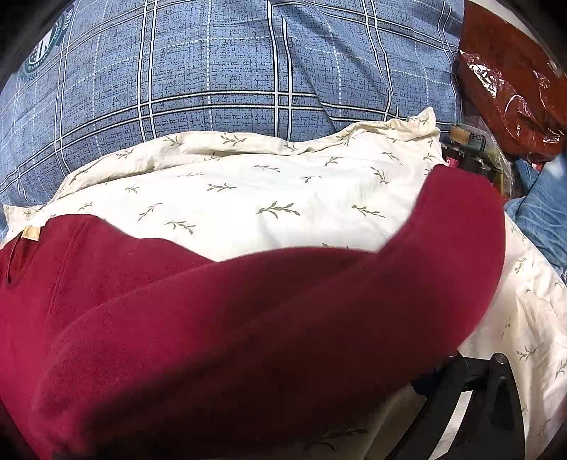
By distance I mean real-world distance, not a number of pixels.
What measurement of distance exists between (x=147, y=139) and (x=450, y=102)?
0.43 m

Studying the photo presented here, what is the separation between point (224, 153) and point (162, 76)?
0.12 meters

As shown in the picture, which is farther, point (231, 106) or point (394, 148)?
point (394, 148)

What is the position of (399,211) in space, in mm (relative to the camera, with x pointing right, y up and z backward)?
(91, 25, -159)

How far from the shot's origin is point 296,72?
0.18 m

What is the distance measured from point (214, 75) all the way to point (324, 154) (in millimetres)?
146

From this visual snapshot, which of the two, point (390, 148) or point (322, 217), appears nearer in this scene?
point (322, 217)

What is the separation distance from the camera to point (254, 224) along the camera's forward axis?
13.2 centimetres

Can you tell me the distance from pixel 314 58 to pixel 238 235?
20.1cm

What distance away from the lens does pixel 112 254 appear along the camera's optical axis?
118 mm

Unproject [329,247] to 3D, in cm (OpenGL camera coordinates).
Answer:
(2.5, -0.3, -12.9)

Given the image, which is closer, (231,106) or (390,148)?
(231,106)

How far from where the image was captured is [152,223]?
0.468ft

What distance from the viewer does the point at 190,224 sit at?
0.447 feet

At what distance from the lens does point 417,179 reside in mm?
182

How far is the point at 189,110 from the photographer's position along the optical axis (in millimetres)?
185

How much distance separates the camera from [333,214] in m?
0.15

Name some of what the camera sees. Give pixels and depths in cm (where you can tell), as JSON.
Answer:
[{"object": "cream leaf-print cloth", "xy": [283, 197], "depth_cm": 14.7}, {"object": "red-brown plastic bag", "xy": [513, 81]}, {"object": "small tan label", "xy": [30, 233]}, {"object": "dark red fleece garment", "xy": [247, 335]}]
